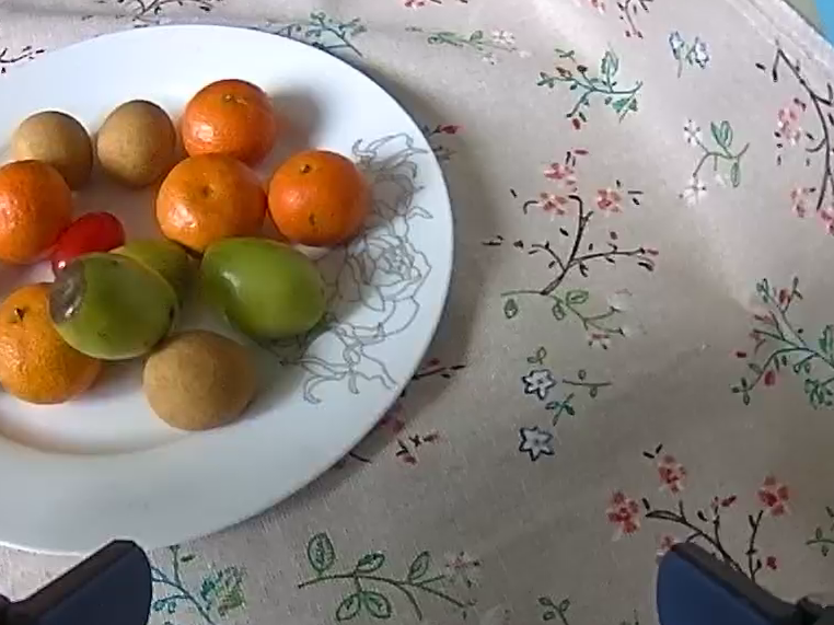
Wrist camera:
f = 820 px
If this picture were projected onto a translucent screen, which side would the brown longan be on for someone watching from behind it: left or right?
right
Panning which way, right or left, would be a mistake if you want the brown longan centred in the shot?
right
